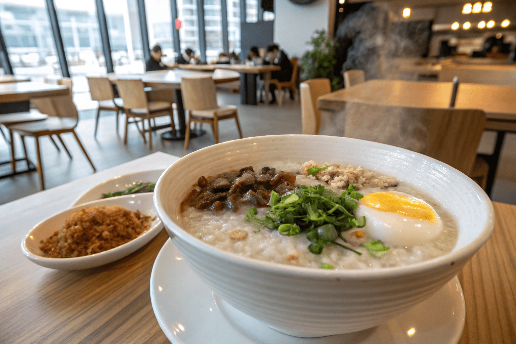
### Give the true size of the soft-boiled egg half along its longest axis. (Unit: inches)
about 2.2 inches

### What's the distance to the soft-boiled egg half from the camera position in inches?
about 8.7 inches

